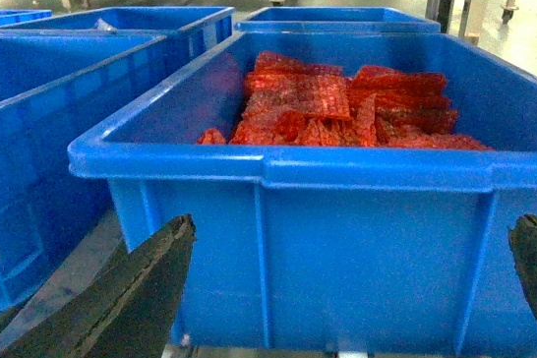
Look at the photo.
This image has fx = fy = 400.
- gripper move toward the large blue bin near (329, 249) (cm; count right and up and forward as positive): (-0.1, -11.0, 9.7)
